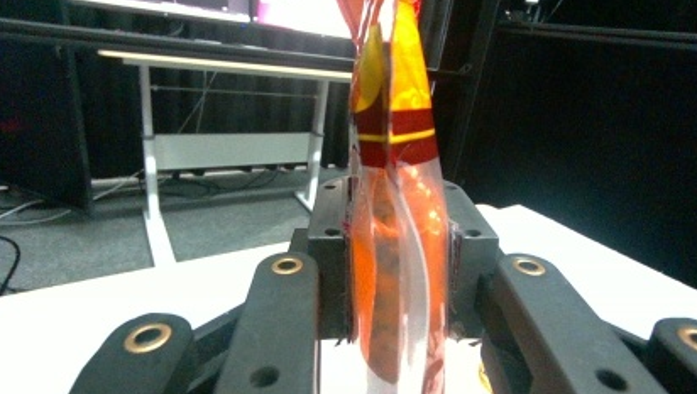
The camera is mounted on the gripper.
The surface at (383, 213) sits 71 millimetres from the camera.
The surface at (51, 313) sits 292 millimetres from the camera.
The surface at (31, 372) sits 246 millimetres from the camera.
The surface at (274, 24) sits 1501 millimetres from the camera.
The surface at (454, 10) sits 1364 millimetres from the camera.
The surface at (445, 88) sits 1481 millimetres from the camera.
